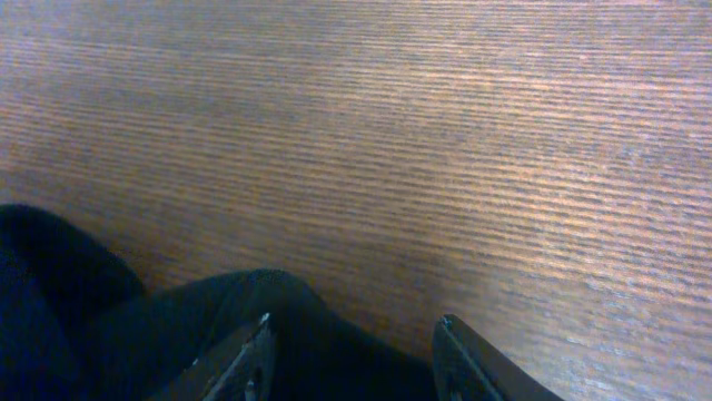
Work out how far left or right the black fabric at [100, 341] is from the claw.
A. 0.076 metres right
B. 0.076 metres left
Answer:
B
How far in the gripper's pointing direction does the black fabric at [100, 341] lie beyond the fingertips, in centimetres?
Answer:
0.8 centimetres
